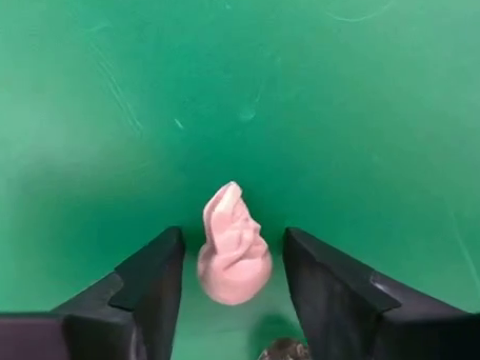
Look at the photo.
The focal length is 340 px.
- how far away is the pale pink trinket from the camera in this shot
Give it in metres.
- 0.096 meters
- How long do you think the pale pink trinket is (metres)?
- 0.031 meters
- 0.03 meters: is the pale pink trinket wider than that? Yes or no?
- no
